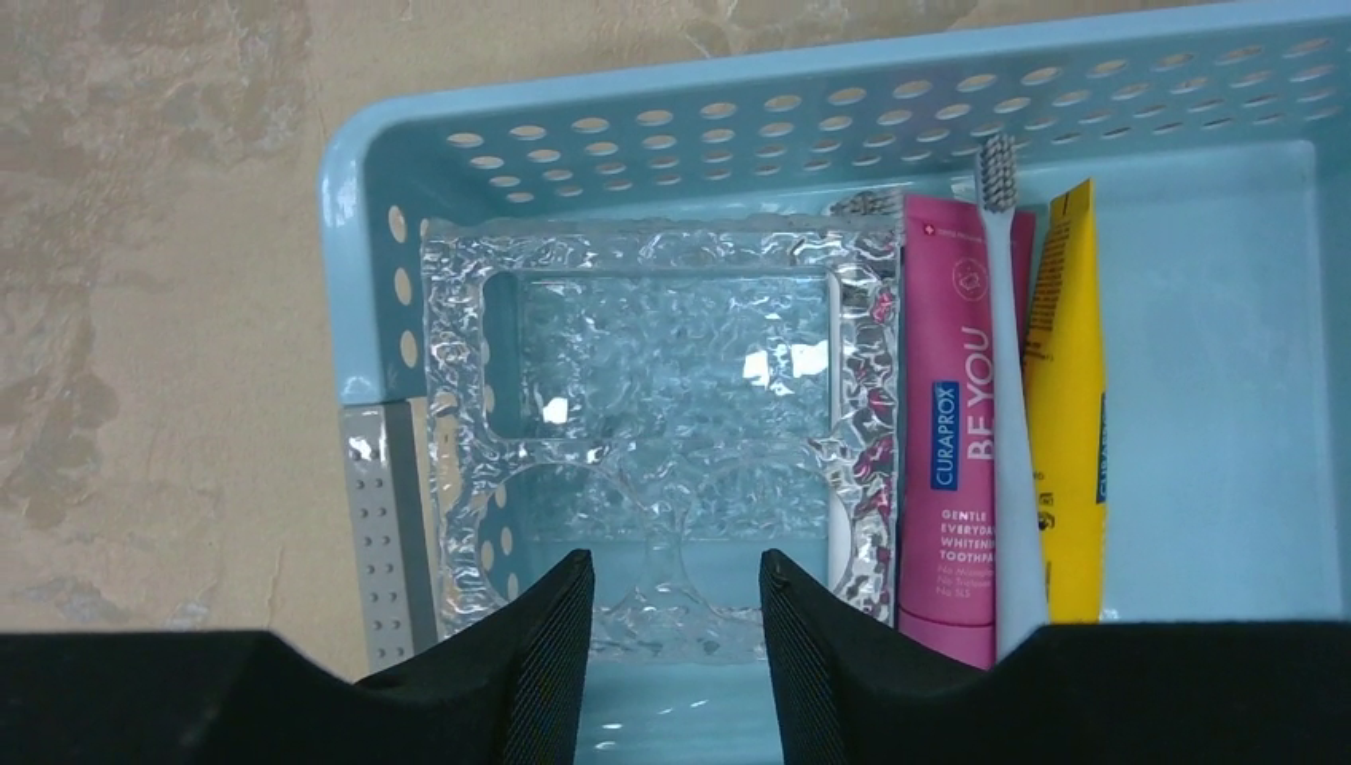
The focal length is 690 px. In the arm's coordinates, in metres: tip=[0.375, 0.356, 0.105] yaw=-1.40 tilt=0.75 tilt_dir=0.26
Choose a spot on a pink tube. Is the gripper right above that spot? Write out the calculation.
Pink tube: pixel (953, 431)
Spot straight below the gripper: (696, 505)
Gap right in the image ≈ 0.076 m
Gap up in the image ≈ 0.025 m
Image right, in the arm's axes = (cos(yaw), sin(yaw)) = (cos(-1.40), sin(-1.40)) = (0.170, -0.985)
Image up, in the arm's axes = (-sin(yaw), cos(yaw)) = (0.985, 0.170)
Move = gap right * image right + gap up * image up = 0.076 * (0.170, -0.985) + 0.025 * (0.985, 0.170) = (0.038, -0.071) m
Target = tip + move = (0.375, 0.356) + (0.038, -0.071) = (0.413, 0.285) m
Distance to move = sqrt(0.038^2 + (-0.071)^2) = 0.081 m
Lined up (within 0.02 m)? 0.081 >= 0.02, so no
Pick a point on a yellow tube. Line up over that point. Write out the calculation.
Yellow tube: pixel (1065, 431)
Spot straight below the gripper: (696, 505)
Gap right in the image ≈ 0.106 m
Gap up in the image ≈ 0.025 m
Image right, in the arm's axes = (cos(yaw), sin(yaw)) = (cos(-1.40), sin(-1.40)) = (0.170, -0.985)
Image up, in the arm's axes = (-sin(yaw), cos(yaw)) = (0.985, 0.170)
Move = gap right * image right + gap up * image up = 0.106 * (0.170, -0.985) + 0.025 * (0.985, 0.170) = (0.043, -0.100) m
Target = tip + move = (0.375, 0.356) + (0.043, -0.100) = (0.418, 0.256) m
Distance to move = sqrt(0.043^2 + (-0.100)^2) = 0.109 m
Lined up before the move (within 0.02 m)? 0.109 >= 0.02, so no
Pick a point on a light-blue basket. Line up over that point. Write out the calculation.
Light-blue basket: pixel (797, 112)
Spot straight below the gripper: (696, 505)
Gap right in the image ≈ 0.028 m
Gap up in the image ≈ 0.103 m
Image right, in the arm's axes = (cos(yaw), sin(yaw)) = (cos(-1.40), sin(-1.40)) = (0.170, -0.985)
Image up, in the arm's axes = (-sin(yaw), cos(yaw)) = (0.985, 0.170)
Move = gap right * image right + gap up * image up = 0.028 * (0.170, -0.985) + 0.103 * (0.985, 0.170) = (0.106, -0.010) m
Target = tip + move = (0.375, 0.356) + (0.106, -0.010) = (0.481, 0.346) m
Distance to move = sqrt(0.106^2 + (-0.010)^2) = 0.106 m
Lined up before the move (within 0.02 m)? 0.106 >= 0.02, so no
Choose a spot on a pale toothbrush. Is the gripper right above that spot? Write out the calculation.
Pale toothbrush: pixel (1007, 399)
Spot straight below the gripper: (696, 505)
Gap right in the image ≈ 0.091 m
Gap up in the image ≈ 0.034 m
Image right, in the arm's axes = (cos(yaw), sin(yaw)) = (cos(-1.40), sin(-1.40)) = (0.170, -0.985)
Image up, in the arm's axes = (-sin(yaw), cos(yaw)) = (0.985, 0.170)
Move = gap right * image right + gap up * image up = 0.091 * (0.170, -0.985) + 0.034 * (0.985, 0.170) = (0.049, -0.084) m
Target = tip + move = (0.375, 0.356) + (0.049, -0.084) = (0.424, 0.272) m
Distance to move = sqrt(0.049^2 + (-0.084)^2) = 0.097 m
Lined up (within 0.02 m)? 0.097 >= 0.02, so no
